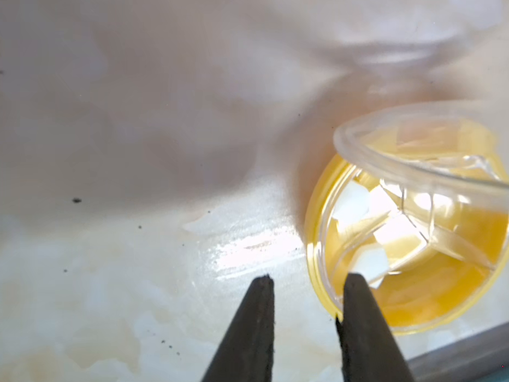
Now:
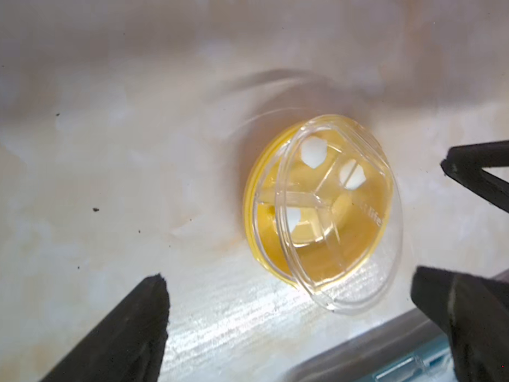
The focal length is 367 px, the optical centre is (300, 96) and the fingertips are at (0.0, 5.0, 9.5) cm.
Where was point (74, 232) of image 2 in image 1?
[53, 229]
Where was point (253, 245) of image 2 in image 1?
[313, 266]
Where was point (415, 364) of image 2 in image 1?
out of view
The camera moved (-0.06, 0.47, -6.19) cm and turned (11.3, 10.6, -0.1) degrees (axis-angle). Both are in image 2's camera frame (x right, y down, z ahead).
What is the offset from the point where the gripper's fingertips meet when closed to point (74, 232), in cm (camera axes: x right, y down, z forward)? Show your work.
Same point in image 1: (53, 229)
Lens distortion: small
Corrected for the turn = (53, 229) rotated by (-11.3, -10.6, 0.1) degrees = (-100, 352)
Parallax in x = -100 - 74 = -174 px
Pixels from centre = -100 - 300 = -400 px
Depth = (focal length * move right - pixels from centre * move ahead) / parallax = (367 * (-0.06) - (-400) * (-6.19)) / (-174) = (-22.02 - 2476) / (-174) = -2498.02 / (-174) = 14.4 cm
Right of the camera ~ -8.9 cm
Down from the camera ~ 5.0 cm
Offset = (right, down, depth) - fingertips = (-8.9, 5.0, 14.4) - (0.0, 5.0, 9.5) = (-8.9, 0.0, 4.9) cm
Between the fingers? no
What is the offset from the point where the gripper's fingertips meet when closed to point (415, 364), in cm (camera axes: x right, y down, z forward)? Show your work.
Same point in image 1: out of view, so can't triangulate
Depth by eye ~ 19.6 cm
Right of the camera ~ 6.2 cm
Down from the camera ~ 13.4 cm
Offset = (right, down, depth) - fingertips = (6.2, 13.4, 19.6) - (0.0, 5.0, 9.5) = (6.2, 8.4, 10.1) cm
Between the fingers? no
